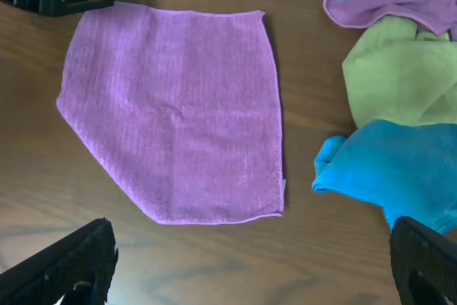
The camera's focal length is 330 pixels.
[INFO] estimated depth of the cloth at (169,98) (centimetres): 43.5
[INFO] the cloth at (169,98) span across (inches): 11.1
